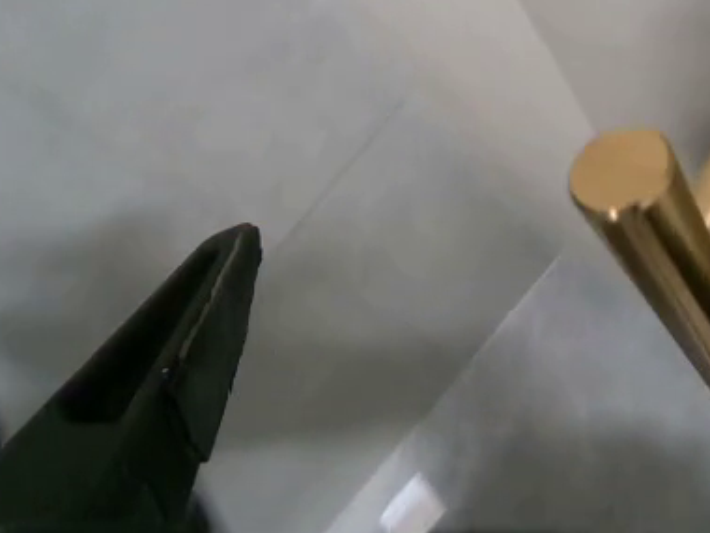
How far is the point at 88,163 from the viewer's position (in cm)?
52.4

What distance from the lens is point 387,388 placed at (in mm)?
817

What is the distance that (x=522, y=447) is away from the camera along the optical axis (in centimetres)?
77.7

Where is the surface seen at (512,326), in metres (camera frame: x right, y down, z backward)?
(0.226, 0.084, -0.847)

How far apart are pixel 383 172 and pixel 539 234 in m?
0.263

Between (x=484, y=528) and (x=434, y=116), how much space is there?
52.2cm

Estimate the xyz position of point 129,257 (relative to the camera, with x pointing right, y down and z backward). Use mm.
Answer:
(-196, -9, -578)

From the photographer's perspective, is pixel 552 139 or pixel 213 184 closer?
pixel 552 139

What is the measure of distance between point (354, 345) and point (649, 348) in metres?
0.365

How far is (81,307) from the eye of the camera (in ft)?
1.924

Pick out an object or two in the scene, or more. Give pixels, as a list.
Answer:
- gold handle (673, 277)

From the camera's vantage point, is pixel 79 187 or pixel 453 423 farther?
pixel 453 423

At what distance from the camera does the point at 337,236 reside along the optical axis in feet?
2.159

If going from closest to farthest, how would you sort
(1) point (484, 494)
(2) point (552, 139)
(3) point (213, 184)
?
(2) point (552, 139), (3) point (213, 184), (1) point (484, 494)

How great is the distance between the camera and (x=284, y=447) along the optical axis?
0.791 meters

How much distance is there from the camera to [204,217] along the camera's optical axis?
58.6 centimetres

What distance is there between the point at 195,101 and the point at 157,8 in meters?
0.076

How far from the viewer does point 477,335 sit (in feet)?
2.756
